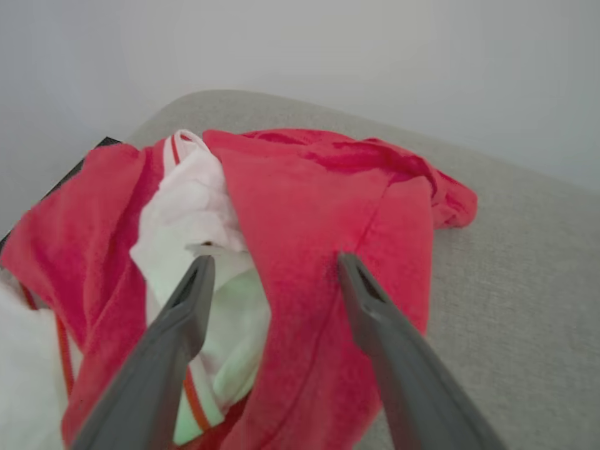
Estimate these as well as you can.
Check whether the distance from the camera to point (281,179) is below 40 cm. yep
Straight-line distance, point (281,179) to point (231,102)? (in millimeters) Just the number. 202
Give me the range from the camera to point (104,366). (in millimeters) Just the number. 105
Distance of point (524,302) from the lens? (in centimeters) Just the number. 18.6
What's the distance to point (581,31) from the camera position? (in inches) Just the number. 11.9
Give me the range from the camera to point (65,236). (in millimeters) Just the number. 138
